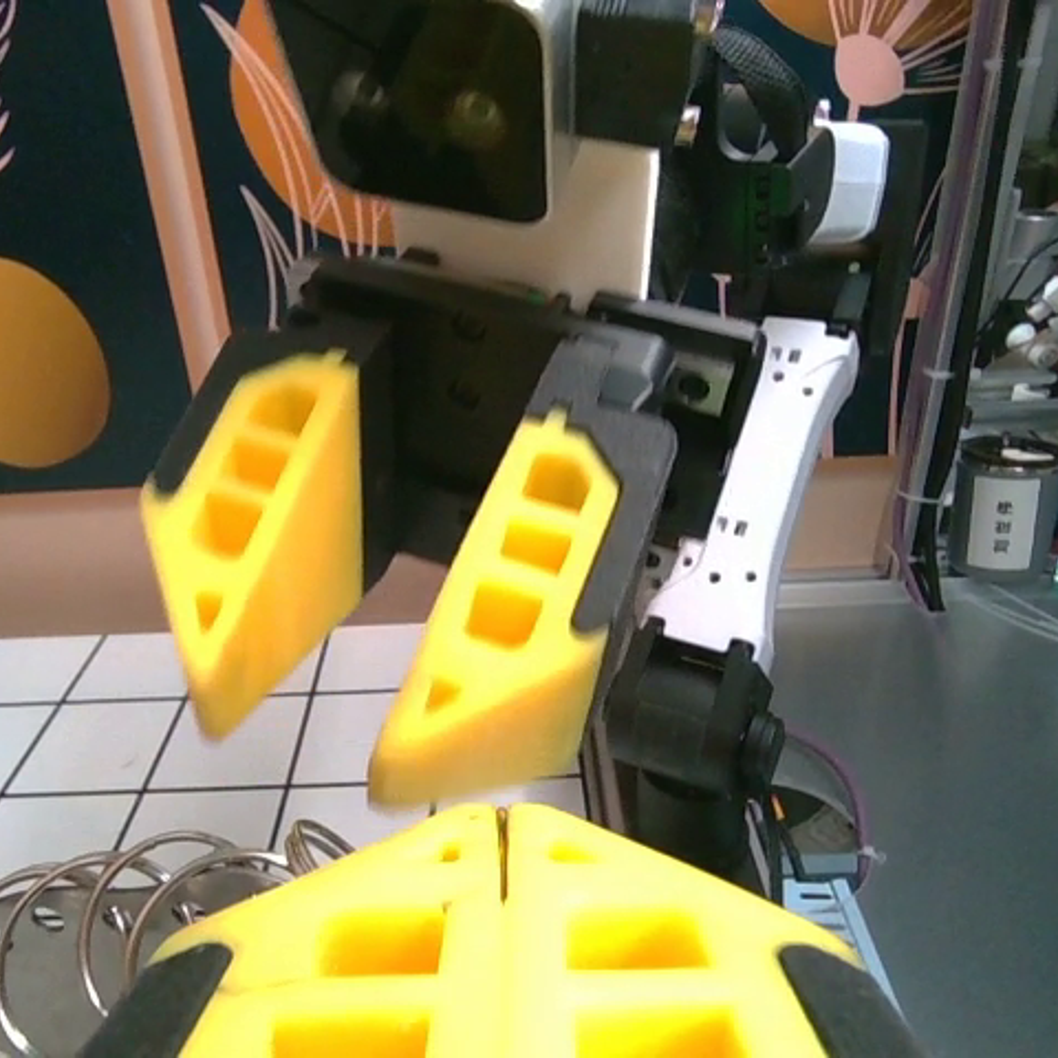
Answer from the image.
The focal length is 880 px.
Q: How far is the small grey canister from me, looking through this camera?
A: Roughly 710 mm.
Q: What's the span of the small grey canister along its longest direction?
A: Roughly 125 mm.
